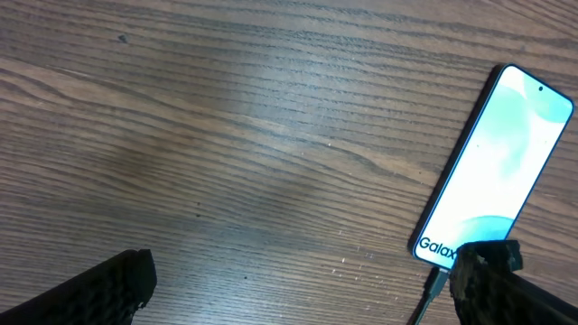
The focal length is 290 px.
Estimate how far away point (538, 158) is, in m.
0.226
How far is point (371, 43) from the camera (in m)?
0.195
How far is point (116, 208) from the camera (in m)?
0.183
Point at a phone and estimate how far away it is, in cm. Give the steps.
Position in the image: (522, 112)
Edges: (440, 266), (539, 80)
Size in the image = √((539 - 440)² + (266 - 80)²) = 211 px
True size ≈ 15.7 cm
Distance from the camera = focal length × true size / size in the image = 290 × 15.7 / 211 = 21.6 cm
